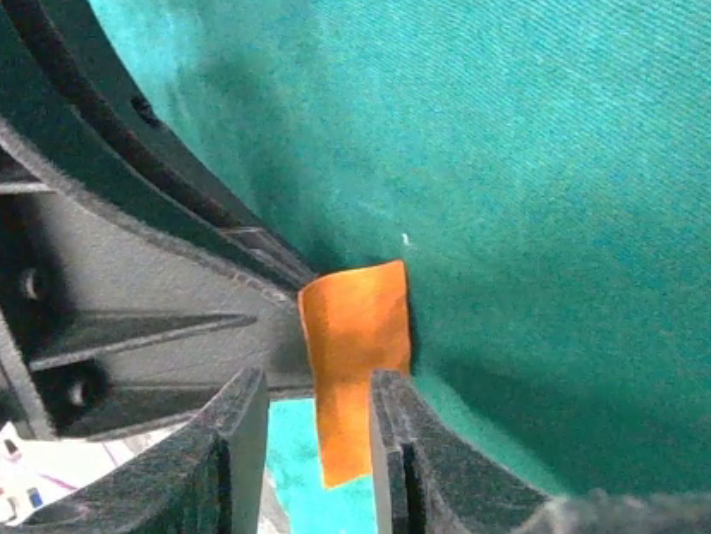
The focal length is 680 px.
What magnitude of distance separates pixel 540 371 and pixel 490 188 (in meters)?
0.035

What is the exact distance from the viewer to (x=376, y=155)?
14.0cm

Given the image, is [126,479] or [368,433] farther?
[368,433]

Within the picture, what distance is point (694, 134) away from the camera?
8.8 centimetres

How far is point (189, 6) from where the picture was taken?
0.583 feet

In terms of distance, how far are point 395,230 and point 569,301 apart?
43mm

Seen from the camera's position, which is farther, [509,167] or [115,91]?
[115,91]

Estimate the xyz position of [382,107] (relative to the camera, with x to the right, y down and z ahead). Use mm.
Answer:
(5, -31, 134)

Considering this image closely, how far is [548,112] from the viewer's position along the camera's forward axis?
4.11 inches

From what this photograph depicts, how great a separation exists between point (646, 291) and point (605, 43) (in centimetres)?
3.6

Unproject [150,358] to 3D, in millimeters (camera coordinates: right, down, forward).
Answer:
(-47, 21, 152)

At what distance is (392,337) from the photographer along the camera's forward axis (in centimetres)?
14.9

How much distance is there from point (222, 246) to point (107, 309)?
31 millimetres

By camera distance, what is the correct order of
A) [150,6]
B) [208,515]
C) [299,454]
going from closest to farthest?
1. [208,515]
2. [150,6]
3. [299,454]

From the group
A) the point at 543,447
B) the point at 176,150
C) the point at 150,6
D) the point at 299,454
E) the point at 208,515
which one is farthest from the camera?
the point at 299,454

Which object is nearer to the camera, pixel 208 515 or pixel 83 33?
pixel 208 515

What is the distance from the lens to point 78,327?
0.475 feet

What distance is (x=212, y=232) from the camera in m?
0.140

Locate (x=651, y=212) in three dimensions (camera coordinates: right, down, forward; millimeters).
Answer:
(42, -8, 96)

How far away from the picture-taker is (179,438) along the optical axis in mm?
99

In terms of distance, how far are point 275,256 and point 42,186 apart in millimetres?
49

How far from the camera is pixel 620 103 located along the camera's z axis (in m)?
0.094
